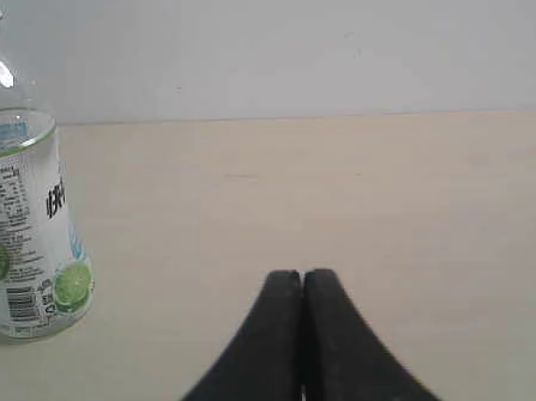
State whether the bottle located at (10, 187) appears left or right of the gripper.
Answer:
left
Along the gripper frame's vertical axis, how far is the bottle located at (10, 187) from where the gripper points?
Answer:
down: 2.4 inches
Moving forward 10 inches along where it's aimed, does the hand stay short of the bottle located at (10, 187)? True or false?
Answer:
false
